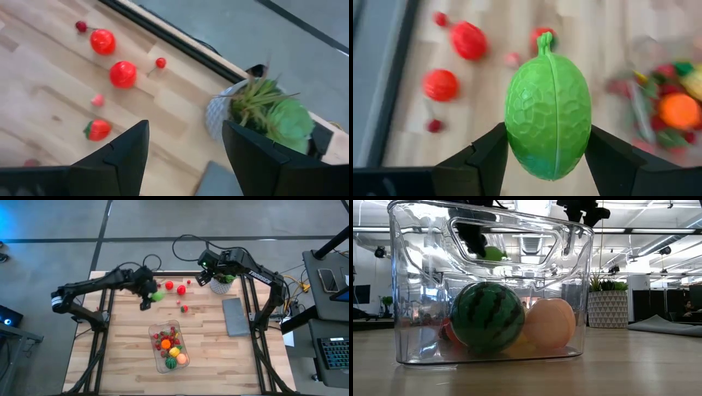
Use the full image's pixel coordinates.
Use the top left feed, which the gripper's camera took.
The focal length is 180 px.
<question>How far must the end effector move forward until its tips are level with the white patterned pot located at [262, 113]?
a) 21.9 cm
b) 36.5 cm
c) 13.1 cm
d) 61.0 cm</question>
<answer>c) 13.1 cm</answer>
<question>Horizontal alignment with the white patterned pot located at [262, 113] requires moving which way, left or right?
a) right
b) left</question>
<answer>a) right</answer>
